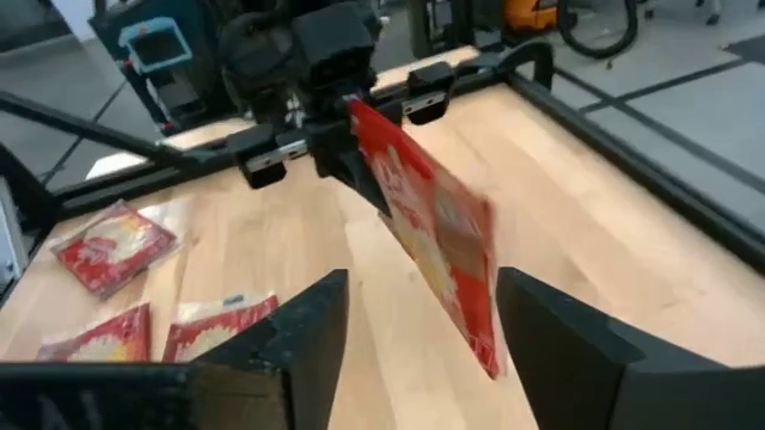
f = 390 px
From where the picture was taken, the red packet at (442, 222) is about 173mm away.
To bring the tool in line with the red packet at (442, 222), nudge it right.
